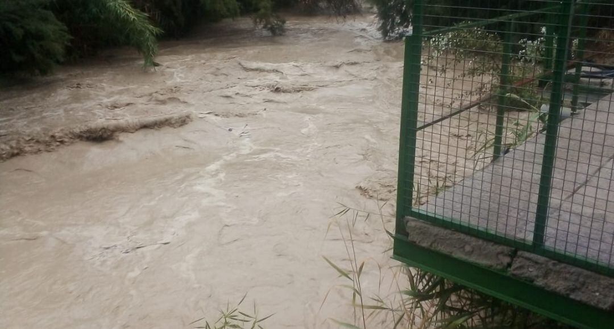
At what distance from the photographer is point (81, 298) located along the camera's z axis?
3.66 meters

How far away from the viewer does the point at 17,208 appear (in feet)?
15.9

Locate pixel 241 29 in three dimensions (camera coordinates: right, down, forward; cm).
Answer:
(-129, -265, 1201)

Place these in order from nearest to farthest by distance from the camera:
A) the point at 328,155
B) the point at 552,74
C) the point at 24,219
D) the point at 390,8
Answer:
the point at 552,74
the point at 24,219
the point at 328,155
the point at 390,8

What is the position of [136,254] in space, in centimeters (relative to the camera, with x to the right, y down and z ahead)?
(-115, 61, 411)

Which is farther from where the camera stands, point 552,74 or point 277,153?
point 277,153

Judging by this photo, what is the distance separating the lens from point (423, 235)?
252 centimetres

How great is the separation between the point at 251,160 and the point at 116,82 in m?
2.99

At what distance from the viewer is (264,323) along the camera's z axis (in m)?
3.37

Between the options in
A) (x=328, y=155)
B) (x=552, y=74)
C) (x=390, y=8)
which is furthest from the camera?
(x=390, y=8)

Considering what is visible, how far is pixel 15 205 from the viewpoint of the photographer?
4.91 meters

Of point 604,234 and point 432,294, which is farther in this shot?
point 432,294

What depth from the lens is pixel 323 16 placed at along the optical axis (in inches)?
550

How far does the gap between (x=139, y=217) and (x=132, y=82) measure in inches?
141

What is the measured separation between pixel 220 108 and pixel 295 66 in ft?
5.94

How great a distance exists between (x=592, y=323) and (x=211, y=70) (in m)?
6.72

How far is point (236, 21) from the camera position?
12992 mm

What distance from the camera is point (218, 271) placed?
3.86m

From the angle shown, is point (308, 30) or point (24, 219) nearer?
point (24, 219)

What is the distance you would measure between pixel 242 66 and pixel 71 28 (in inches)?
99.5

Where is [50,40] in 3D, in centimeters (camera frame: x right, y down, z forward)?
(-297, -144, 706)

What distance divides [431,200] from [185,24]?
925cm

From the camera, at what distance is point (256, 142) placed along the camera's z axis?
5.99 metres
